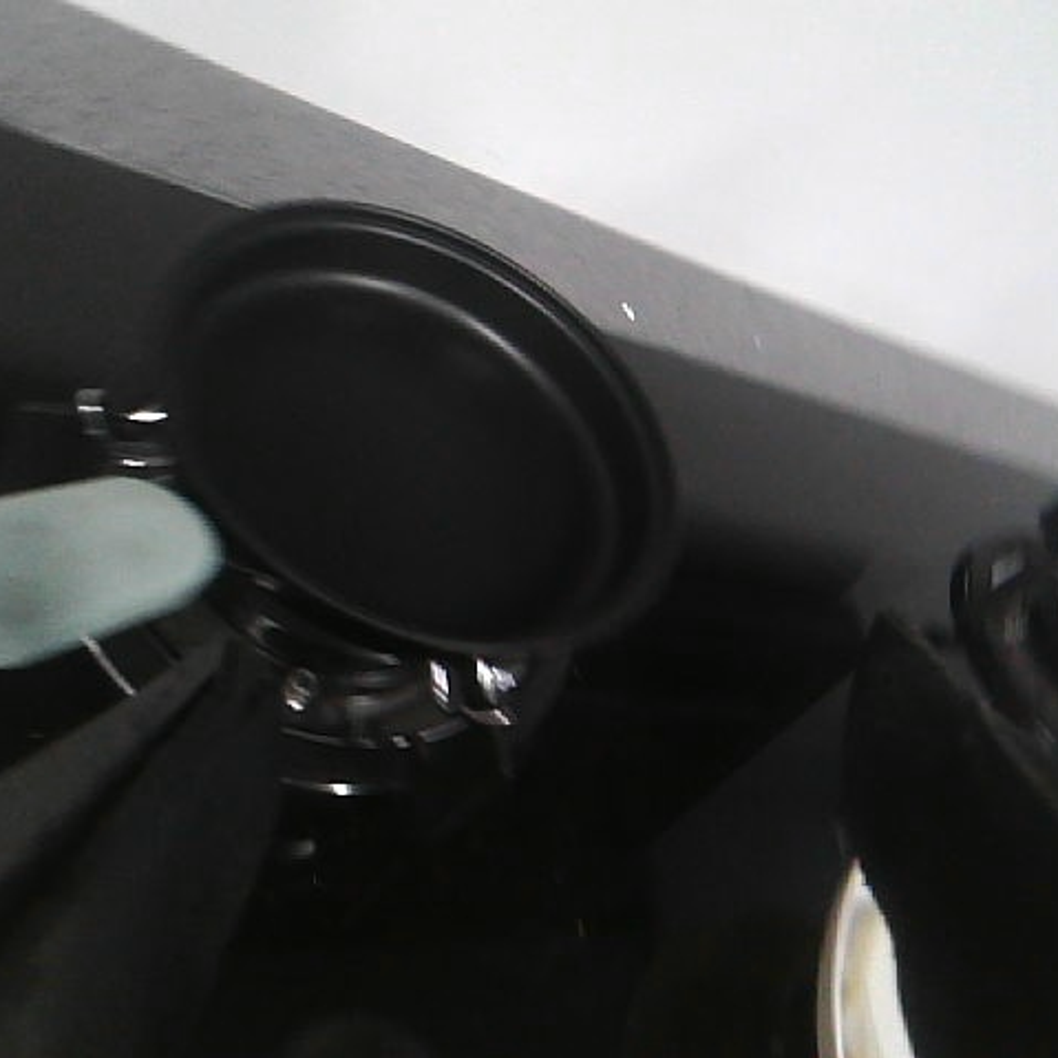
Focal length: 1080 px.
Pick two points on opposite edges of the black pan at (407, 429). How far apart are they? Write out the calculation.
Real size ≈ 15.8 cm
Edge pixels: (167, 322), (671, 546)
Apparent size = sqrt((671 - 167)^2 + (546 - 322)^2) = 552 px
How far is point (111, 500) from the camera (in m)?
0.214
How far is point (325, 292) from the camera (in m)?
0.348
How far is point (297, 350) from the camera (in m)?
0.333
